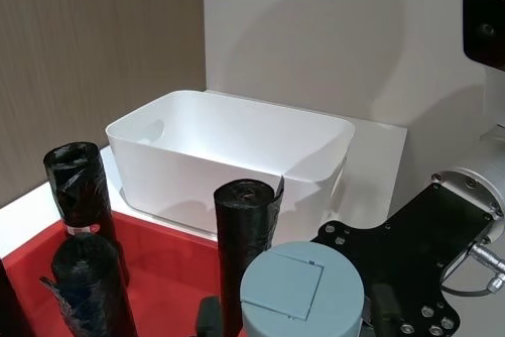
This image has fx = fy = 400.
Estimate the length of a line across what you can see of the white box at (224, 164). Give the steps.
Physical size ~ 28.3 cm
Edge pixels: (108, 141), (334, 186)
Size in the image = sqrt((334 - 108)**2 + (186 - 141)**2) = 230 px
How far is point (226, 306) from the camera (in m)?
0.35
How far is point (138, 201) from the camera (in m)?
0.54
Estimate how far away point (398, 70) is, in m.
0.83
